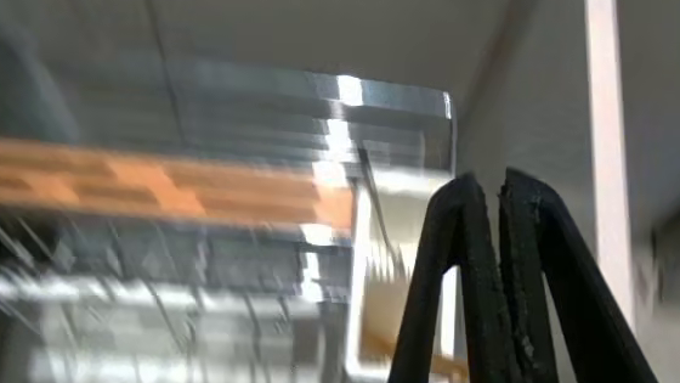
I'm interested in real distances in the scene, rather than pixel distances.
* **spatial distance the spot at pixel x=17, y=240 to the spot at pixel x=321, y=232:** 0.236 m.
* **the spot at pixel x=74, y=210 depth estimate:** 0.613 m.
* **viewer distance to the spot at pixel x=17, y=240:** 0.644 m.
* **the spot at pixel x=321, y=232 depth from viewpoint:** 0.617 m.
* **the spot at pixel x=222, y=223 observed depth:** 0.614 m.
* **dist the spot at pixel x=222, y=223 to the spot at pixel x=74, y=210:** 0.108 m.
